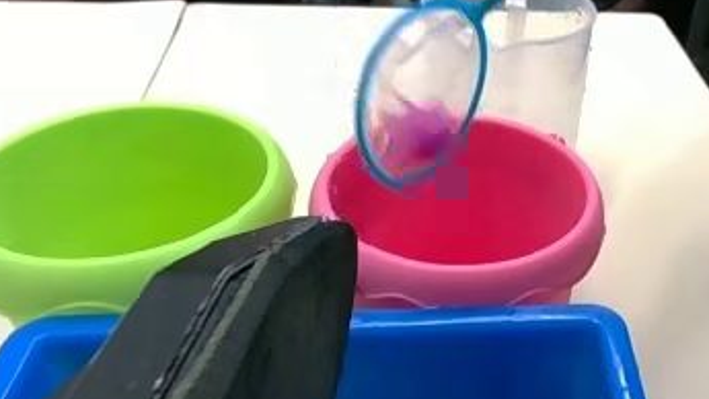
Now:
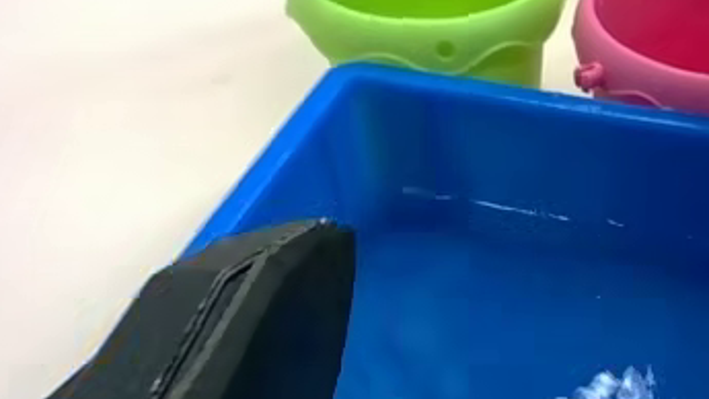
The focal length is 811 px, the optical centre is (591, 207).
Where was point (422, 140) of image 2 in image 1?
hidden
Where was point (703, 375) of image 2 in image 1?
out of view
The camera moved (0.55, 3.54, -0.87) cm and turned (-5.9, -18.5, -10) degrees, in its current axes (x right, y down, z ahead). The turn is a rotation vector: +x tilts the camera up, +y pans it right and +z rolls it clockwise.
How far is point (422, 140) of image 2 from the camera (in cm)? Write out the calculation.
Match in image 1: hidden, so can't triangulate
Depth by eye ≈ 28.8 cm
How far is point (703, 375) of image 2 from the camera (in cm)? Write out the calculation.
Match in image 1: out of view, so can't triangulate
Depth by eye ≈ 26.0 cm
